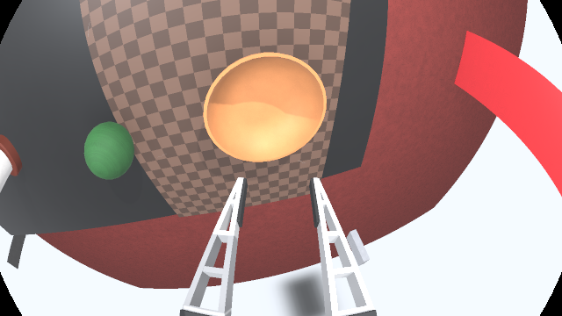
the spot at pixel (391, 10) depth from viewpoint = 64.4 cm.
depth at the ball @ (109, 150) = 12.4 cm.
front-most of the spot at pixel (151, 161), the spot at pixel (152, 80) = The spot at pixel (152, 80).
the bowl @ (264, 107) distance to camera = 19.5 cm.
d(the bowl @ (264, 107), the ball @ (109, 150)) = 16.6 cm.
farther item, the spot at pixel (394, 40) vs the spot at pixel (256, 142) = The spot at pixel (394, 40).
est. distance the spot at pixel (394, 40) to the spot at pixel (164, 138) = 115.4 cm.
